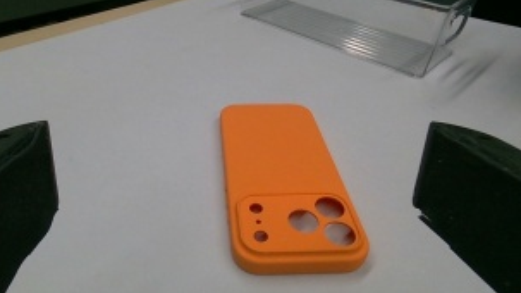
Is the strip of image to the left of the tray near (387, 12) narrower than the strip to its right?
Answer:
no
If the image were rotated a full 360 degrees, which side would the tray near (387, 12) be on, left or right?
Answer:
right
